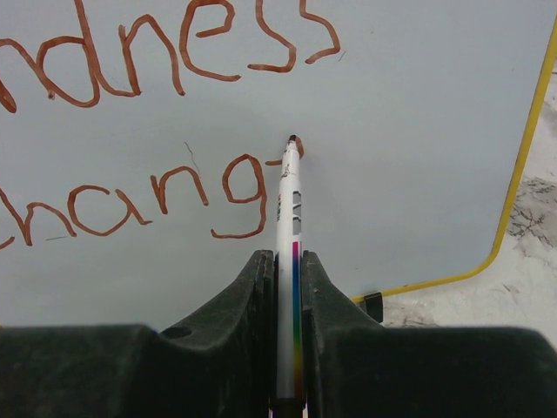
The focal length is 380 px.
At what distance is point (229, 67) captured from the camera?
6.75 inches

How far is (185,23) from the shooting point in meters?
0.159

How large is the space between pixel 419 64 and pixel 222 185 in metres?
0.117

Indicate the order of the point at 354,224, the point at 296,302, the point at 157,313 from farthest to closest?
1. the point at 157,313
2. the point at 354,224
3. the point at 296,302

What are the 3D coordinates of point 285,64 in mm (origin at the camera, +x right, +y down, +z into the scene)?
(3, -66, 173)

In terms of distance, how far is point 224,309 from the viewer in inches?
3.49

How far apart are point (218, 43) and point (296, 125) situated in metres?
0.053

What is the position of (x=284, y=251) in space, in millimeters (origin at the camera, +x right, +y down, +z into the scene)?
(2, 16, 140)

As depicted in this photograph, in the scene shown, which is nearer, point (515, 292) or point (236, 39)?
point (236, 39)

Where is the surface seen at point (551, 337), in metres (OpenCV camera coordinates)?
(0.223, 0.105, 0.291)

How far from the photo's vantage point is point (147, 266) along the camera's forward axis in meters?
0.237

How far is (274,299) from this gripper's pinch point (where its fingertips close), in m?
0.028

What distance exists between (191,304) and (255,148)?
0.125m

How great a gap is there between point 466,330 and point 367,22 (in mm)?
165

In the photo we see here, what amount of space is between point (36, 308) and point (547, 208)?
0.406 meters

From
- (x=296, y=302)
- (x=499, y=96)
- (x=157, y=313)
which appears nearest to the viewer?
(x=296, y=302)

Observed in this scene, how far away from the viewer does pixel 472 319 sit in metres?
0.297

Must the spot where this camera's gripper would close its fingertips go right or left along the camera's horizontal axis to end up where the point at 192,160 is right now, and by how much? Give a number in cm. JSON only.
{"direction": "left", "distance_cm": 4.8}

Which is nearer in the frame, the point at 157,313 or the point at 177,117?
the point at 177,117

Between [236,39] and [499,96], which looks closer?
[236,39]

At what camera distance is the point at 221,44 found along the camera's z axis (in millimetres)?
165

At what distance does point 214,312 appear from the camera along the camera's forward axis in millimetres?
87

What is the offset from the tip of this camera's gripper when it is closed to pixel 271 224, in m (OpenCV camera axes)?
(-0.008, -0.011, 0.078)

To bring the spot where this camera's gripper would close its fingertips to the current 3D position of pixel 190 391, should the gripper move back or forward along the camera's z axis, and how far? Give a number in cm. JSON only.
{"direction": "back", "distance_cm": 10.1}

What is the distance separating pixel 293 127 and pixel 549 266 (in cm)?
26.8

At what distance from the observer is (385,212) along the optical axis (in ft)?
0.759

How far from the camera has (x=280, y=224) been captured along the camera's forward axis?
0.151 metres
